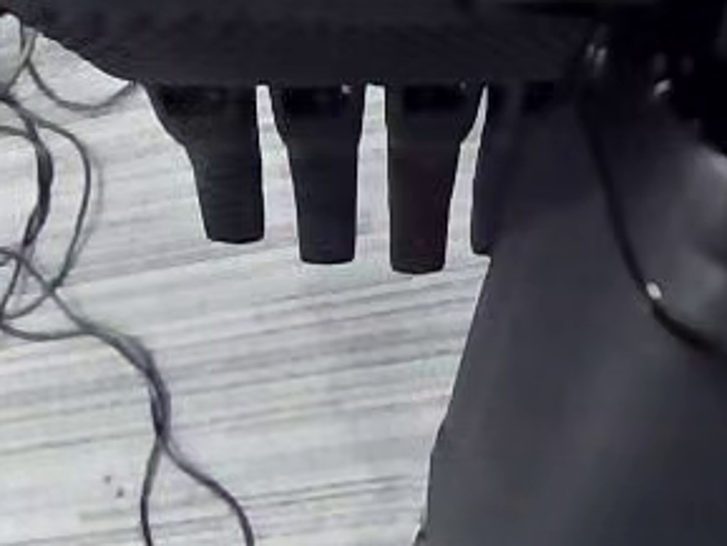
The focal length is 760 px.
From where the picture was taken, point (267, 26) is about 67 mm away.
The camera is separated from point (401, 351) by 606 mm.
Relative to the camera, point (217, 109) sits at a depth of 114 mm.
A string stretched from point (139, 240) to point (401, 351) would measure 274 mm.
